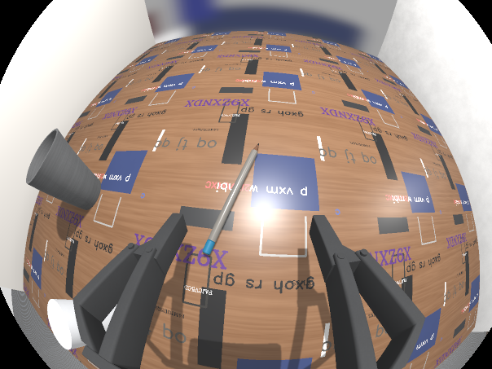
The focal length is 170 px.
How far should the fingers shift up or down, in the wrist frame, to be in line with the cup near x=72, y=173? 4.0 cm up.
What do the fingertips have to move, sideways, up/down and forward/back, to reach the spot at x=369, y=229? 13.2 cm right, 3.3 cm down and 2.8 cm forward.
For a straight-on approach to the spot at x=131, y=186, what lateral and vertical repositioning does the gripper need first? 15.1 cm left and 0.1 cm up.
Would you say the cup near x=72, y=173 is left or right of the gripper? Left.
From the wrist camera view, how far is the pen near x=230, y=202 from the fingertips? Approx. 4.7 cm.
